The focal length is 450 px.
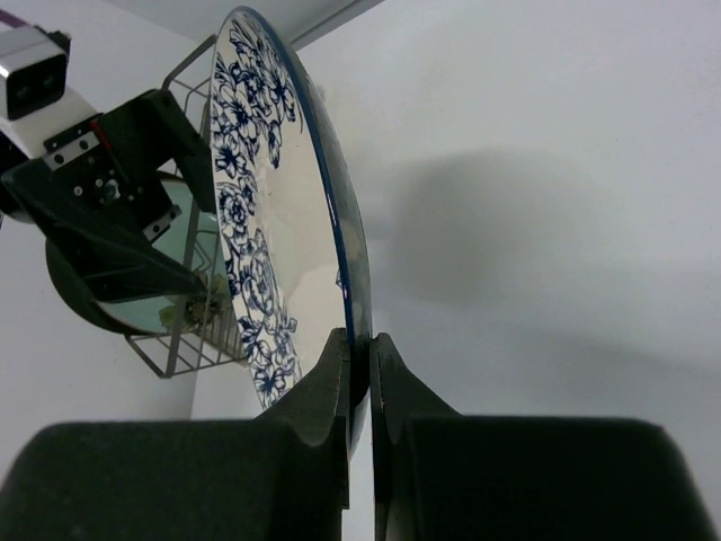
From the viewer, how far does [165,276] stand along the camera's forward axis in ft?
0.925

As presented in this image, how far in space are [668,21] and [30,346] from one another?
3.017ft

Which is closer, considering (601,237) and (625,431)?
(625,431)

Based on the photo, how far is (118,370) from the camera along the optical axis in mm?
813

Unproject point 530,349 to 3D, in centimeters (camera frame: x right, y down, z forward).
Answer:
(11.3, 5.2, 31.0)

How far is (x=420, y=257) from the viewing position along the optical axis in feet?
1.326

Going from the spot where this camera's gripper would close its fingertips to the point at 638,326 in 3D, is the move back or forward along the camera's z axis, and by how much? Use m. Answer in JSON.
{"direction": "forward", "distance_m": 0.109}

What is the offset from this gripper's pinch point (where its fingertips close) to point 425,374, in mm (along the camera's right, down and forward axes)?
(51, 63, 233)

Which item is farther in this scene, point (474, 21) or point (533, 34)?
point (474, 21)

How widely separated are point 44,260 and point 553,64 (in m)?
0.802

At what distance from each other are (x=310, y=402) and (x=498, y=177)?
30.4cm

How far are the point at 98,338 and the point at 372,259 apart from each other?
1.984 ft

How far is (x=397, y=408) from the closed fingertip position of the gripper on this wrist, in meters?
0.066

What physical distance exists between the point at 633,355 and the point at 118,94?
0.870 m

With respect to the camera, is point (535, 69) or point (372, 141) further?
point (372, 141)

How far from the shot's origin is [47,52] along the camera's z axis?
258 mm

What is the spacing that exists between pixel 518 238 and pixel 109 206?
0.296 meters

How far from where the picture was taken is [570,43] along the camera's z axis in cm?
31.4

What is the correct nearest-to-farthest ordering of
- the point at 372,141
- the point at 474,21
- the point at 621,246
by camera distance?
the point at 621,246 < the point at 474,21 < the point at 372,141

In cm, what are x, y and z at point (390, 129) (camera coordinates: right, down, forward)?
(2.2, -15.3, 46.0)

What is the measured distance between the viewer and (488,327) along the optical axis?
1.112ft

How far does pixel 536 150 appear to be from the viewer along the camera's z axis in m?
0.325

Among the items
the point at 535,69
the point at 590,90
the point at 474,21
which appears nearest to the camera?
the point at 590,90

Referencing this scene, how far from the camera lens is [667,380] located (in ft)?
0.798

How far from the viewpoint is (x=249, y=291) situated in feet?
0.933

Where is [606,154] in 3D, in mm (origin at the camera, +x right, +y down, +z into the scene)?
(154, -78, 285)

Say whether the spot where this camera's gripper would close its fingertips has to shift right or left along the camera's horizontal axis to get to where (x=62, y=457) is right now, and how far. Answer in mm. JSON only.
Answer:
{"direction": "left", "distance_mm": 20}
